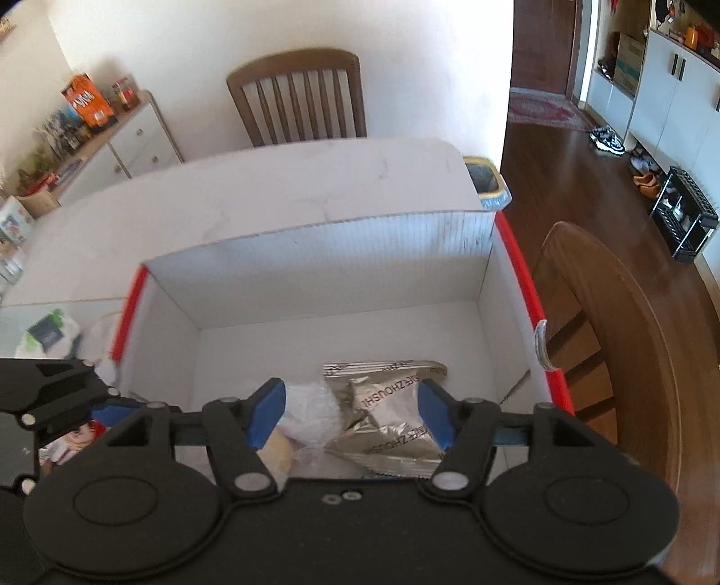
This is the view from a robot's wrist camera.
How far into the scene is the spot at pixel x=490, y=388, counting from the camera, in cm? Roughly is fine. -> 23
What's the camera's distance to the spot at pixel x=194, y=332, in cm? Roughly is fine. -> 29
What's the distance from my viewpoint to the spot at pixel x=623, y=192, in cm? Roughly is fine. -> 132
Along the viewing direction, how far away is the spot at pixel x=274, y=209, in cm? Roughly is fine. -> 39
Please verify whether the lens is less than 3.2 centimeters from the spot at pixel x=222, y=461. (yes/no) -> No.
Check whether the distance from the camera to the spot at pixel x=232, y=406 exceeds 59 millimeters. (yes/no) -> Yes.
